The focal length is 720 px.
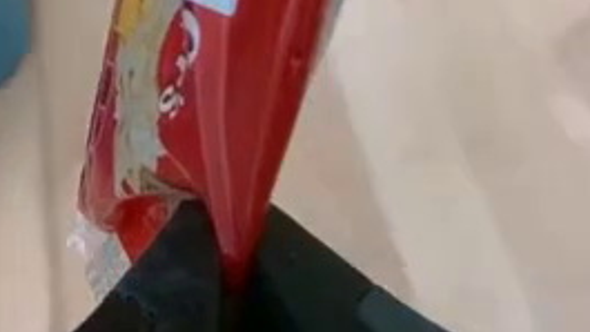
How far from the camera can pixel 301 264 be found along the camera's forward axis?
0.084 metres

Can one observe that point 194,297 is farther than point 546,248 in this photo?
No

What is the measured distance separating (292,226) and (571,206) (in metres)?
0.303

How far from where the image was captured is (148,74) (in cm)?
11.8

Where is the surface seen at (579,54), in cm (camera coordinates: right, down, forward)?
(14.0, -5.8, 39.9)

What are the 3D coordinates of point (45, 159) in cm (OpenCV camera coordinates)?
(-16.1, -0.3, 44.9)

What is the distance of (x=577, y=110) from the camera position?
0.389 m

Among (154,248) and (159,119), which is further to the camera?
(159,119)

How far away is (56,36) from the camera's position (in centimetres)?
48.5

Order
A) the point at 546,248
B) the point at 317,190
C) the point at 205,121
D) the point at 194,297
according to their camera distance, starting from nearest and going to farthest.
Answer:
the point at 194,297, the point at 205,121, the point at 546,248, the point at 317,190

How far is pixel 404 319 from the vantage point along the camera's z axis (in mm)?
73

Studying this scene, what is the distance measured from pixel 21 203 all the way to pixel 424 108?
0.249 meters

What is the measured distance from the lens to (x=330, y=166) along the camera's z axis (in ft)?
1.331

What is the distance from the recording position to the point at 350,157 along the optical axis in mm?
405

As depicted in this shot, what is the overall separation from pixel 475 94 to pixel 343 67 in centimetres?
7.1

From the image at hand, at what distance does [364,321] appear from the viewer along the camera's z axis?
71mm

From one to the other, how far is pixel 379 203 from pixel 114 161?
27.3 centimetres

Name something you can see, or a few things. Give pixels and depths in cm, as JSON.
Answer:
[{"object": "bag", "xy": [199, 186], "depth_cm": 10.1}]
